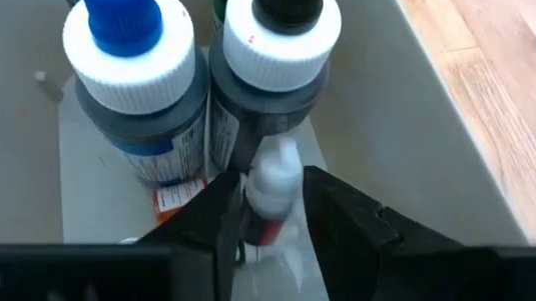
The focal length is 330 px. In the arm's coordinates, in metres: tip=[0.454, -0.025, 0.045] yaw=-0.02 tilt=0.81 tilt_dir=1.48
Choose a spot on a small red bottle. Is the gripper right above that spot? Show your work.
Small red bottle: at (272, 189)
Going straight down, the gripper lands at: (272, 177)
Error right in the image ≈ 0.000 m
Error up in the image ≈ -0.004 m
Image right, in the arm's axes = (cos(yaw), sin(yaw)) = (cos(-0.02), sin(-0.02)) = (1.000, -0.020)
Image up, in the arm's axes = (-sin(yaw), cos(yaw)) = (0.020, 1.000)
Move = error right · image right + error up · image up = 0.000 · (1.000, -0.020) + (-0.004) · (0.020, 1.000) = (0.000, -0.004) m
Target = tip + move = (0.454, -0.025) + (0.000, -0.004) = (0.454, -0.029) m
Length of the move = √(0.000² + (-0.004)²) = 0.004 m
Lined up (within 0.02 m)? 0.004 < 0.02, so yes
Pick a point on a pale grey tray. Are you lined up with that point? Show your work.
Pale grey tray: at (400, 91)
Going straight down, the gripper lands at: (272, 177)
Error right in the image ≈ 0.043 m
Error up in the image ≈ 0.029 m
Image right, in the arm's axes = (cos(yaw), sin(yaw)) = (cos(-0.02), sin(-0.02)) = (1.000, -0.020)
Image up, in the arm's axes = (-sin(yaw), cos(yaw)) = (0.020, 1.000)
Move = error right · image right + error up · image up = 0.043 · (1.000, -0.020) + 0.029 · (0.020, 1.000) = (0.044, 0.028) m
Target = tip + move = (0.454, -0.025) + (0.044, 0.028) = (0.498, 0.003) m
Length of the move = √(0.044² + 0.028²) = 0.052 m
Lined up (within 0.02 m)? 0.052 ≥ 0.02, so no
